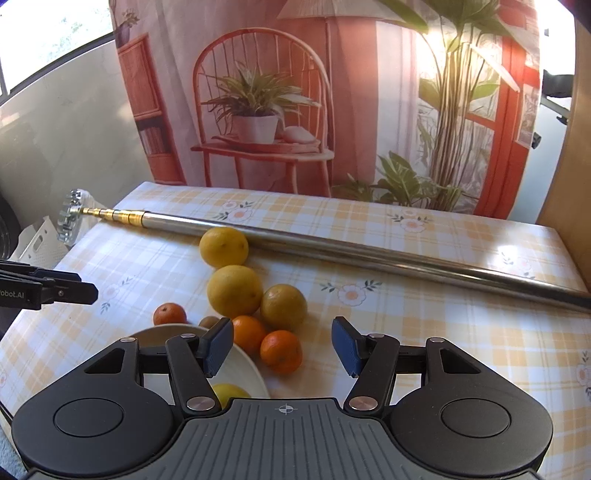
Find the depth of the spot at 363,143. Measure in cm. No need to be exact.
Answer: Approximately 62 cm.
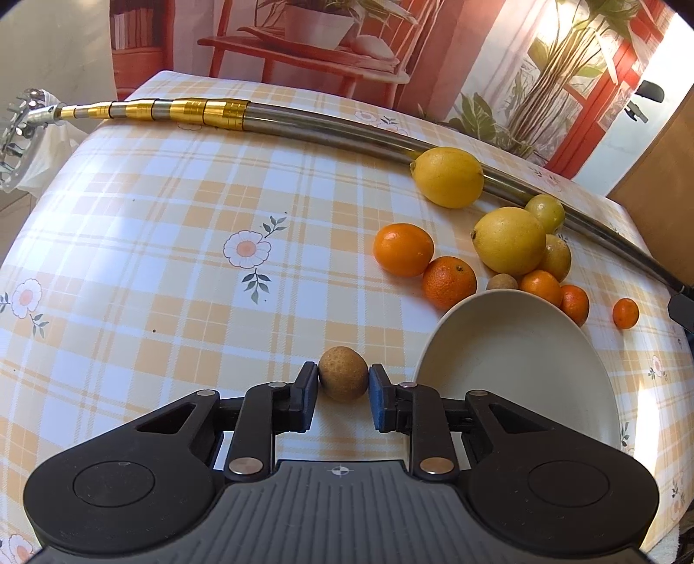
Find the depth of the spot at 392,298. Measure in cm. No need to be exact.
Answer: Approximately 21 cm.
